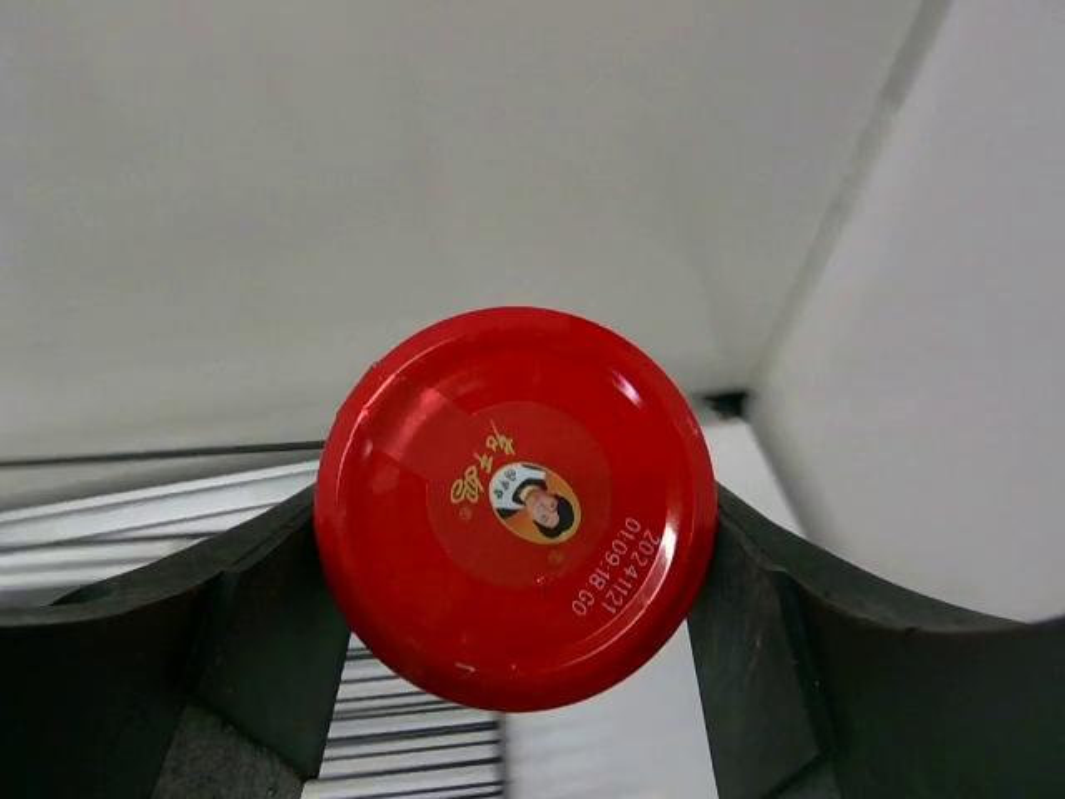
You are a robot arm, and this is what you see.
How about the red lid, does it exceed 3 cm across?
Yes
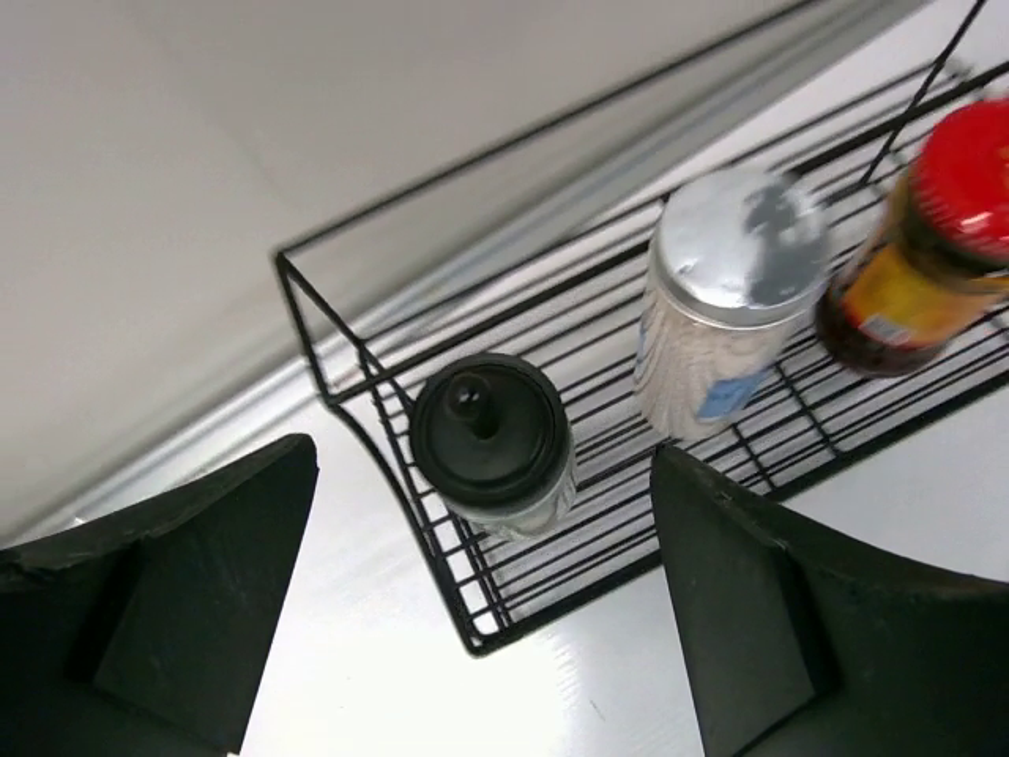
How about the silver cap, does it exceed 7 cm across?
No
